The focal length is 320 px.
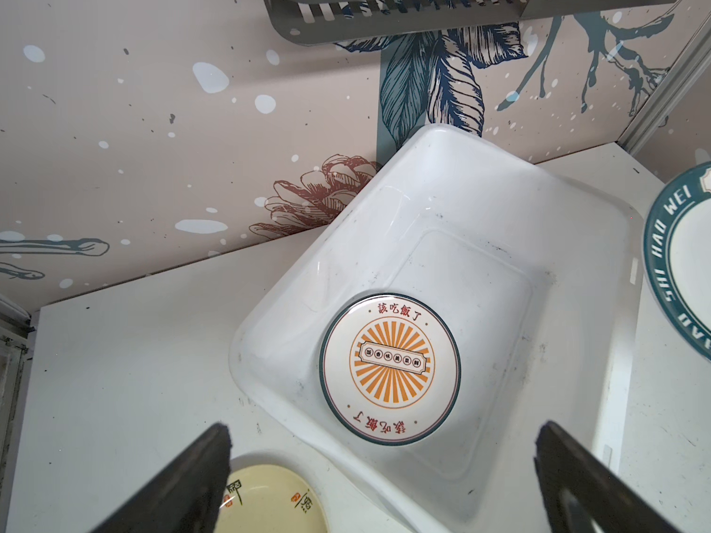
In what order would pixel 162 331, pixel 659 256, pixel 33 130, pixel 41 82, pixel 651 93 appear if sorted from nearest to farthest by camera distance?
1. pixel 659 256
2. pixel 41 82
3. pixel 33 130
4. pixel 162 331
5. pixel 651 93

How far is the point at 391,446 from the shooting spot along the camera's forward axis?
1.203 ft

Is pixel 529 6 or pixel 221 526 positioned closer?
pixel 529 6

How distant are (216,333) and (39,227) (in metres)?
0.227

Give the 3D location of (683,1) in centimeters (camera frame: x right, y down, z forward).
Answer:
(55.2, -41.7, 47.1)

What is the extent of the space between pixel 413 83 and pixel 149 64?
310 millimetres

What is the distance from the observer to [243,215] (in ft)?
1.632

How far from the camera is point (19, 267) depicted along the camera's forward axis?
43.3 cm

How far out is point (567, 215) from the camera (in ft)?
1.406

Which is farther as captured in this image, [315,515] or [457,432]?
[457,432]

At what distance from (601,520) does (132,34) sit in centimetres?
42.7

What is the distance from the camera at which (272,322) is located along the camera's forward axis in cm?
30.3

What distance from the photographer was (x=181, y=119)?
0.370m

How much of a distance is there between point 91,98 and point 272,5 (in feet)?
0.773

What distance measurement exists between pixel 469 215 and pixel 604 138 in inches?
18.03

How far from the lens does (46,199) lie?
1.259ft

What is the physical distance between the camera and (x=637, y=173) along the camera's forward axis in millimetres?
628

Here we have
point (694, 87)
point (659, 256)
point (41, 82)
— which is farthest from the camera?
point (694, 87)

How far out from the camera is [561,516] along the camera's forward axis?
8.0cm

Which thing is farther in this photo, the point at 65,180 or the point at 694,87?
the point at 694,87

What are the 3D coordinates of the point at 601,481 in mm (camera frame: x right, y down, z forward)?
(54, 44, 67)

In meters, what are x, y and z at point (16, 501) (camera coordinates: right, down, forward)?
(-0.339, 0.221, 0.358)

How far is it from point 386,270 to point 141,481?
0.359 m
